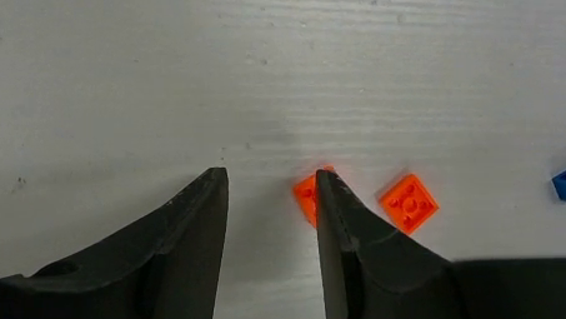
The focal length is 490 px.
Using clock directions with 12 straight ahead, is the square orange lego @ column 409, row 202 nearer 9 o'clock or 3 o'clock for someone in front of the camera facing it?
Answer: 9 o'clock.
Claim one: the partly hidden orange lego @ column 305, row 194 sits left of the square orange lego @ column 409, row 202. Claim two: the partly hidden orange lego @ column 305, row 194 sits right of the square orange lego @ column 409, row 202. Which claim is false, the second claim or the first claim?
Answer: The second claim.
